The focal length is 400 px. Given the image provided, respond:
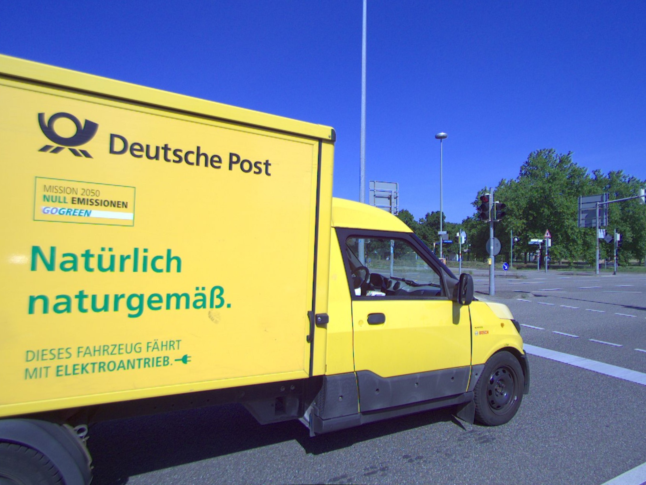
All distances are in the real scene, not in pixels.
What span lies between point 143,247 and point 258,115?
91cm

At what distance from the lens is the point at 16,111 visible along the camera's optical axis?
68.0 inches

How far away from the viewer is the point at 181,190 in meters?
2.19

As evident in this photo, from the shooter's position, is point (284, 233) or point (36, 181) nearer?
point (36, 181)

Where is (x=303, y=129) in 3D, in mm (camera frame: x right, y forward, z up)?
(-120, 2352, 636)

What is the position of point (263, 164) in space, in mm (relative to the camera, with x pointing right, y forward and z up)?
(-342, 2269, 426)

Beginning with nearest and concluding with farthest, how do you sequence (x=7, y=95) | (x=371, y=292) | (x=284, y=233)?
(x=7, y=95) → (x=284, y=233) → (x=371, y=292)

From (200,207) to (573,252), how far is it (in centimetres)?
5954

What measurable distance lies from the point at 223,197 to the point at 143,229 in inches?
17.1

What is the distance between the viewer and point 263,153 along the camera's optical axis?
2.27 meters

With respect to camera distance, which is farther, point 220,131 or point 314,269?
point 314,269

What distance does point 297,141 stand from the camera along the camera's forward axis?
2.38 metres

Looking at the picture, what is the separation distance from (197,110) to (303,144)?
0.63 meters

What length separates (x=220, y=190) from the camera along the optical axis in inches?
86.0

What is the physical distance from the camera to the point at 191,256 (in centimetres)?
209

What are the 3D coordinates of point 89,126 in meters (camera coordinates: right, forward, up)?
(-1.09, 1.86, 0.52)

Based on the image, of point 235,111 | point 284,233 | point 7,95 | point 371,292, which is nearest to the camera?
point 7,95

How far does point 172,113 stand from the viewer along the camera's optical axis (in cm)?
202

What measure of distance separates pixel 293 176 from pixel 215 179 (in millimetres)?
461

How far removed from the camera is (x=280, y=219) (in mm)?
2341

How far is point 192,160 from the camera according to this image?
2076mm

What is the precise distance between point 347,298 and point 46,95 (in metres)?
3.01

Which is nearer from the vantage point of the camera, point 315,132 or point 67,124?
point 67,124
